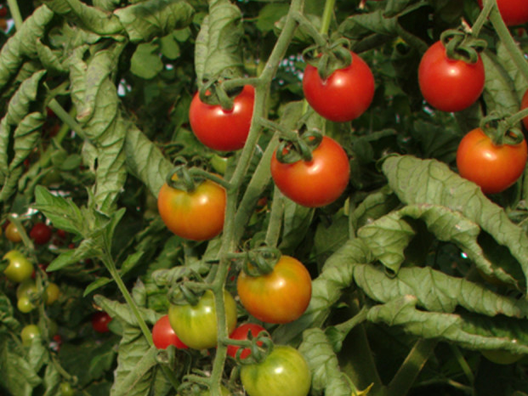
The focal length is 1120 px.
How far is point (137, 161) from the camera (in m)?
0.509
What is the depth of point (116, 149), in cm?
49.3
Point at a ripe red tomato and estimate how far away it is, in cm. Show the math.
Pixel: (314, 175)
Edge pixels: (277, 186), (349, 164)
Apparent size = sqrt((349 - 277)^2 + (186 - 164)^2) = 75 px
True size: about 2.8 cm
Depth = focal length * true size / apparent size = 1120 * 2.8 / 75 = 41.8 cm
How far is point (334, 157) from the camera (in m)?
0.429
